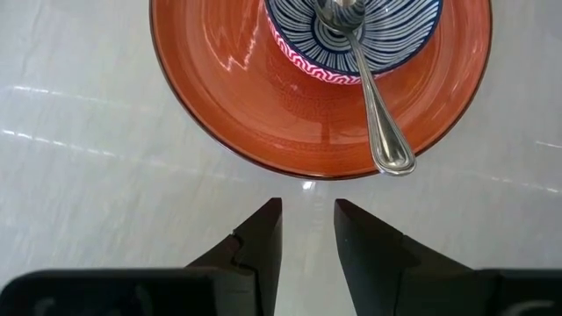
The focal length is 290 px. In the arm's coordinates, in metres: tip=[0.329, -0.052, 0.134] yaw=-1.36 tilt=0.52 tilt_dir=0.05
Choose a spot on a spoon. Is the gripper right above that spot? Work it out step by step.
Spoon: at (369, 105)
Where the gripper would land: (282, 209)
Error right in the picture ≈ 0.040 m
Error up in the picture ≈ 0.056 m
Picture right, in the arm's axes = (cos(yaw), sin(yaw)) = (cos(-1.36), sin(-1.36)) = (0.209, -0.978)
Picture up, in the arm's axes = (-sin(yaw), cos(yaw)) = (0.978, 0.209)
Move = error right * picture right + error up * picture up = 0.040 * (0.209, -0.978) + 0.056 * (0.978, 0.209) = (0.063, -0.027) m
Target = tip + move = (0.329, -0.052) + (0.063, -0.027) = (0.392, -0.079) m
Length of the move = sqrt(0.063^2 + (-0.027)^2) = 0.069 m
Lined up (within 0.02 m)? 0.069 >= 0.02, so no
